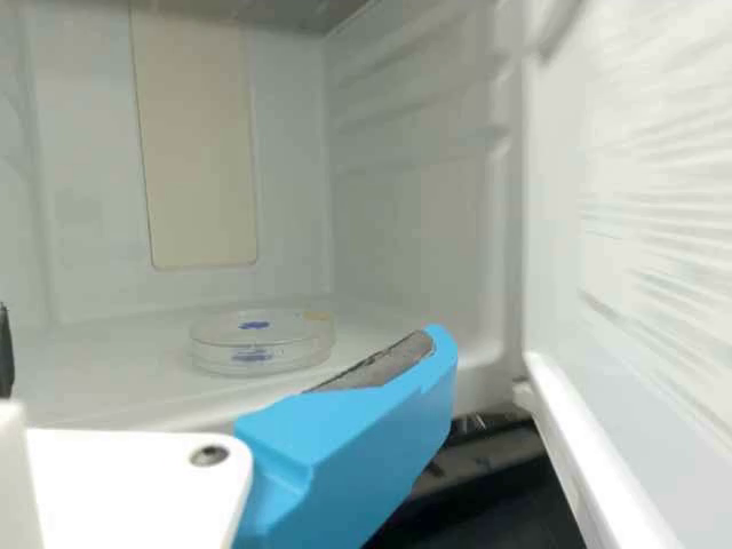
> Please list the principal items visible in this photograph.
Gripper, clear round dish, white compartment, open door
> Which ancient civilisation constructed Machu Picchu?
The Inca civilisation
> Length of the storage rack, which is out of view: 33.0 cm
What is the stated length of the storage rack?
The stated length of the storage rack is 33.0 cm.
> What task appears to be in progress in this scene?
The gripper appears to be either placing a clear dish in the compartment or retrieving it.
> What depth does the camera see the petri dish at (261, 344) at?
Roughly 349 mm.
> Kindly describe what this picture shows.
A blue and white gripper is positioned in front of an open white, refrigerator-like compartment that contains a clear, round, lidded dish with blue markings.
